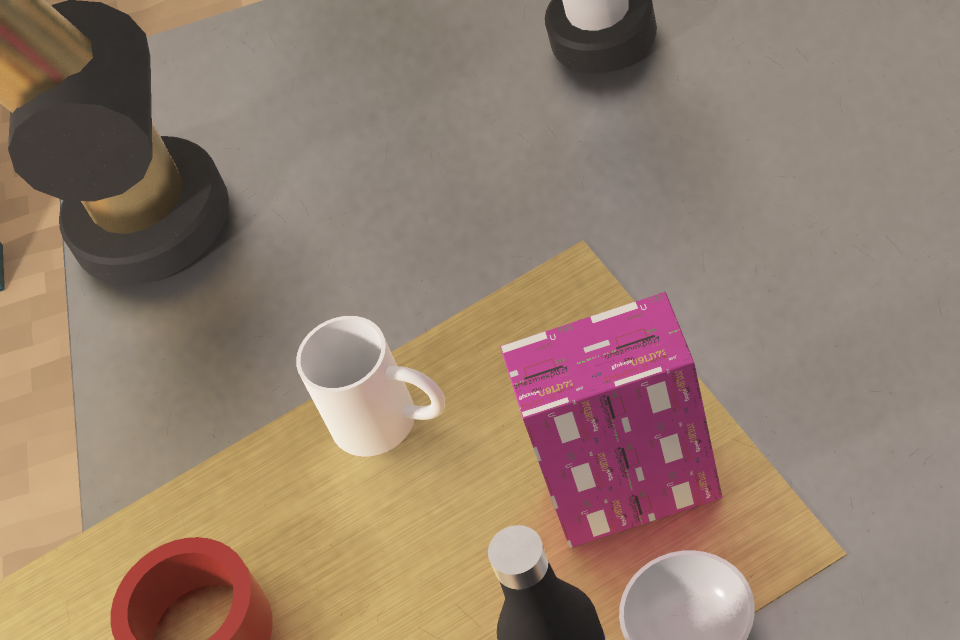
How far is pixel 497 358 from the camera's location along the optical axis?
1294mm

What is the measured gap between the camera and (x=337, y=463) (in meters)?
1.269

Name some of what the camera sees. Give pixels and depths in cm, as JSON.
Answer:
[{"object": "box", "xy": [615, 418], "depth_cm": 107.9}]

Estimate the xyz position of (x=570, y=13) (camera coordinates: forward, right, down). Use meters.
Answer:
(1.431, 0.075, -0.255)

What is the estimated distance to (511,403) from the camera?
4.157 ft

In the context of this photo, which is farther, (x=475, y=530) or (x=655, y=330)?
(x=475, y=530)

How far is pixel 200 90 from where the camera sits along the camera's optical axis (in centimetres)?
154.8

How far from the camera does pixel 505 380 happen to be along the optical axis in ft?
4.202

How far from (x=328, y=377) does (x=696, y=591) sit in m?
0.319

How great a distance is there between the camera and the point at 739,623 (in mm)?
1111

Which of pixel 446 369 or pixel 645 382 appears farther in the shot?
pixel 446 369

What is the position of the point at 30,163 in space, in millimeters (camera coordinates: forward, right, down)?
(1310, -343, -119)

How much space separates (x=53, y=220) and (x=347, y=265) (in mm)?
1471

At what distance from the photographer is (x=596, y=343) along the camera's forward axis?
3.533ft

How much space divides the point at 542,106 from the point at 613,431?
0.434 m

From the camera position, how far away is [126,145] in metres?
1.309

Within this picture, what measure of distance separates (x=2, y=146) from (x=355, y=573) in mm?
1862

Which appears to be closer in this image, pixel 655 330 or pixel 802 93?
pixel 655 330
